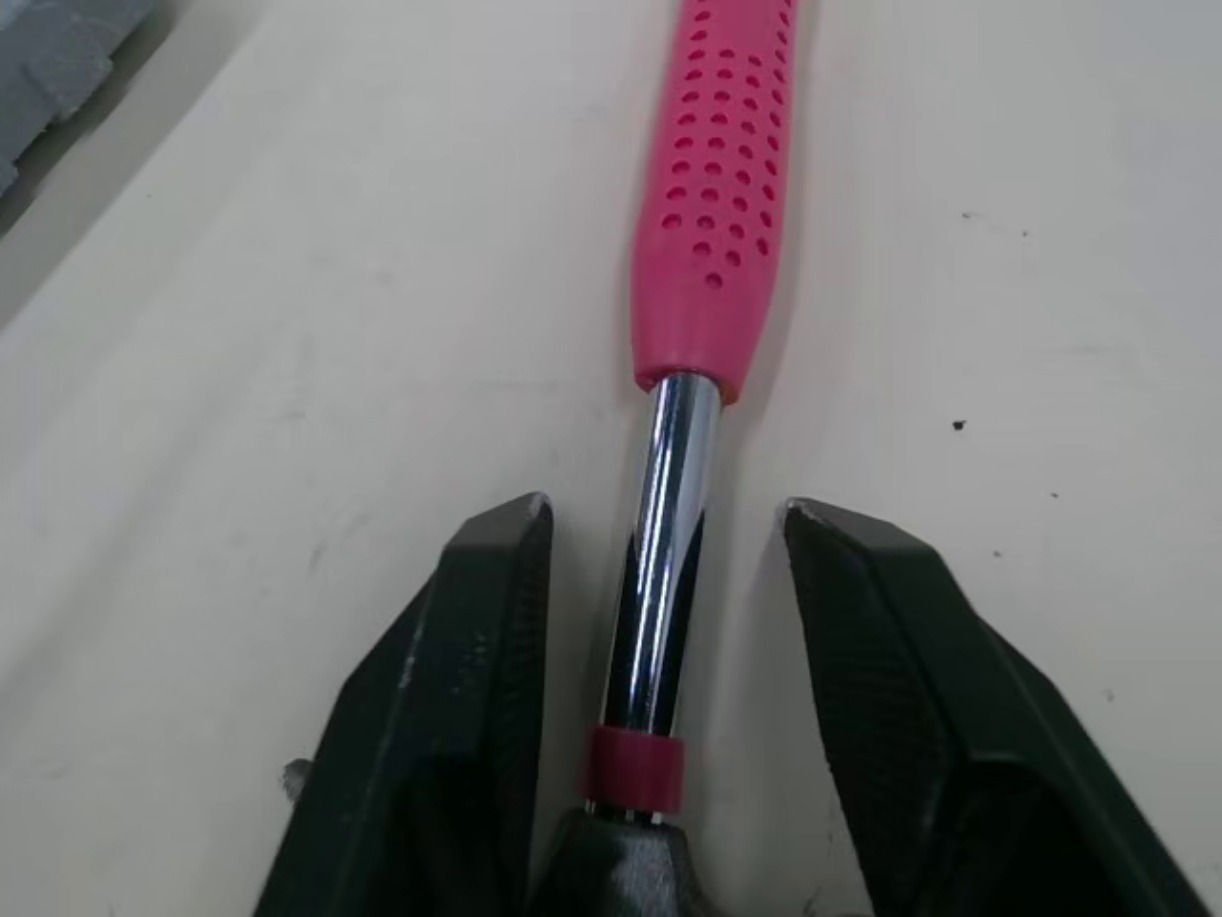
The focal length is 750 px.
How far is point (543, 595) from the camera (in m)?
0.095
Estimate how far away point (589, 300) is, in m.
0.116
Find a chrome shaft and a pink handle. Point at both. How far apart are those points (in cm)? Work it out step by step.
Chrome shaft: pixel (663, 545), depth ≈ 10.1 cm
Pink handle: pixel (707, 247), depth ≈ 11.4 cm
Offset in the image plane ≈ 4.5 cm
Depth offset = 11.4 − 10.1 = 1.3 cm
Total distance = √(offset in the image plane² + depth offset²) = √(4.5² + 1.3²) = 4.7 cm
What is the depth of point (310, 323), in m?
0.117
